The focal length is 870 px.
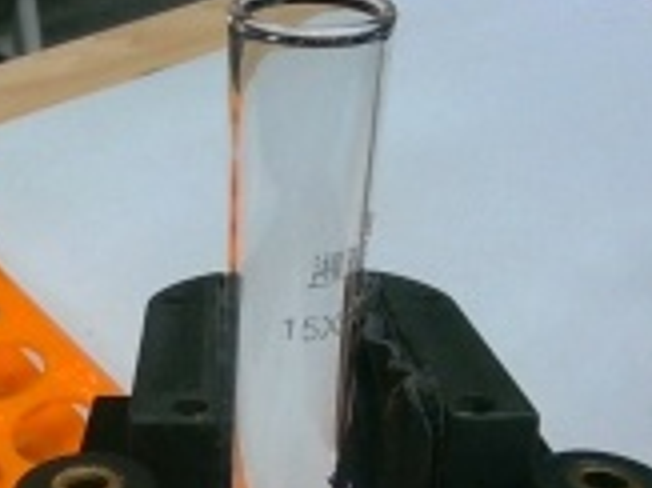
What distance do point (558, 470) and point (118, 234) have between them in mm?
253

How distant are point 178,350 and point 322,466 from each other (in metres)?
0.02

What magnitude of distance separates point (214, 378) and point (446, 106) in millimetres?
344

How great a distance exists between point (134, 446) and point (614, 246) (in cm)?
27.8

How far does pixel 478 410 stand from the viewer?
0.08m

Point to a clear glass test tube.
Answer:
(298,242)

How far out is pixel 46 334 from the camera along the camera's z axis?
0.19m

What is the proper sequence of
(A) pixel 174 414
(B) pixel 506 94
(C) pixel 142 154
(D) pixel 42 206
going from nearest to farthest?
(A) pixel 174 414 → (D) pixel 42 206 → (C) pixel 142 154 → (B) pixel 506 94

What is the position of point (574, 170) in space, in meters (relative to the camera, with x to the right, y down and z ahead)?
(0.098, -0.029, 0.368)

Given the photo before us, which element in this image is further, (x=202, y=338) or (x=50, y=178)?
(x=50, y=178)

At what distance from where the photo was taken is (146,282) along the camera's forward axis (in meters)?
0.29

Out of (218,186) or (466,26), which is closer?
(218,186)

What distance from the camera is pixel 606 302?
0.979 ft

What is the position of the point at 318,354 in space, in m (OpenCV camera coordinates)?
(-0.001, 0.010, 0.081)

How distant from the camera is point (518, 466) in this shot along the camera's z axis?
76 millimetres

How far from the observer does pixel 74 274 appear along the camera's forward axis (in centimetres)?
28.8

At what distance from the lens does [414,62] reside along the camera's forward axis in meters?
0.44

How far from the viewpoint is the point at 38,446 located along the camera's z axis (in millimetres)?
168
